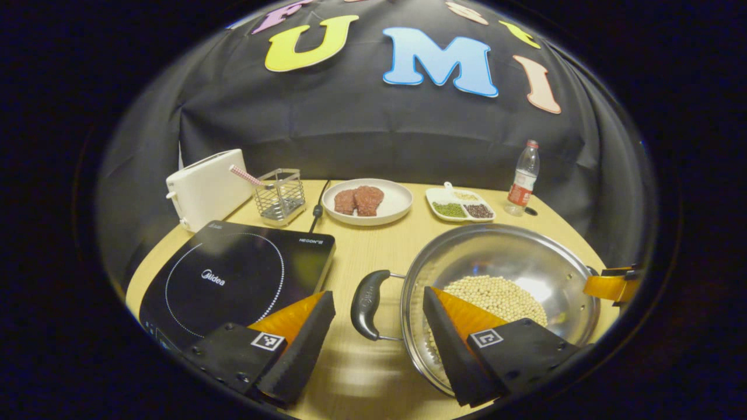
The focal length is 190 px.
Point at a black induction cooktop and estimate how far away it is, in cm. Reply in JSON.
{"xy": [245, 269], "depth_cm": 18.6}
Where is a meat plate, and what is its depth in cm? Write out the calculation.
Location: (395, 206)
Edges: (322, 202), (412, 202)
Size in the image = 412 - 322 = 90 px
Physical size ≈ 21.4 cm
Depth = focal length × physical size / size in the image = 190 × 21.4 / 90 = 45.2 cm
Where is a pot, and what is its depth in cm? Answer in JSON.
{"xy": [496, 249], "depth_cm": 22.5}
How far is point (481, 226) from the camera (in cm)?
22.7
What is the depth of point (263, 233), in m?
0.256
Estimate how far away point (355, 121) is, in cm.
47.8
